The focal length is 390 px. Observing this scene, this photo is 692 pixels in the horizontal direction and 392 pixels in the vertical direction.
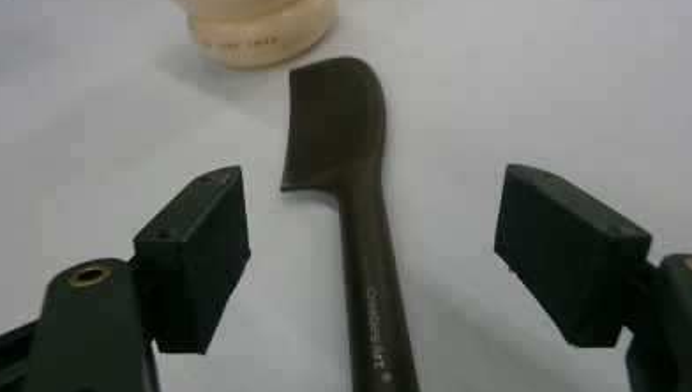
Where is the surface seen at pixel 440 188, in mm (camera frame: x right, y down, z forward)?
(40, -3, 164)

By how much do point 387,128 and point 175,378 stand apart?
14.1cm

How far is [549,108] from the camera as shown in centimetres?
18.3

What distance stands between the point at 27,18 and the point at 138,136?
302mm

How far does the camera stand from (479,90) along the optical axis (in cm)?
20.0

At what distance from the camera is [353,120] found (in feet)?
0.625

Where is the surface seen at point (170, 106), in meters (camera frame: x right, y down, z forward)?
(-0.111, -0.056, 0.242)

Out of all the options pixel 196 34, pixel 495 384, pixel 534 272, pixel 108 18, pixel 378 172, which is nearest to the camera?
pixel 534 272

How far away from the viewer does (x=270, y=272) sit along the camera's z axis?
0.499ft

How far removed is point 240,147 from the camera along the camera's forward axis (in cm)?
20.5

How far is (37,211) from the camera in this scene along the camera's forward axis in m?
0.202

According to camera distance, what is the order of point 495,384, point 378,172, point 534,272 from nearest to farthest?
point 534,272 → point 495,384 → point 378,172

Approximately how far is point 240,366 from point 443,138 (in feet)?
0.426

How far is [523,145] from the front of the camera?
0.171m

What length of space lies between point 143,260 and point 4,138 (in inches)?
10.65

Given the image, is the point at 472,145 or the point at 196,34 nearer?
the point at 472,145

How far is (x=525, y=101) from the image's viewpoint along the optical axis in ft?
0.620

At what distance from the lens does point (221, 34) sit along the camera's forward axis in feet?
0.758

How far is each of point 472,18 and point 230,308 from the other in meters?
0.224

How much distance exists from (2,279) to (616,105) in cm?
29.5

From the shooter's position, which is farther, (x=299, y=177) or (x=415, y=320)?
(x=299, y=177)

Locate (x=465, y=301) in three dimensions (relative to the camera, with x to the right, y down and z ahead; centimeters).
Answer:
(4.1, 3.6, 13.1)

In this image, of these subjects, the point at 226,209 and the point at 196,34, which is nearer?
the point at 226,209
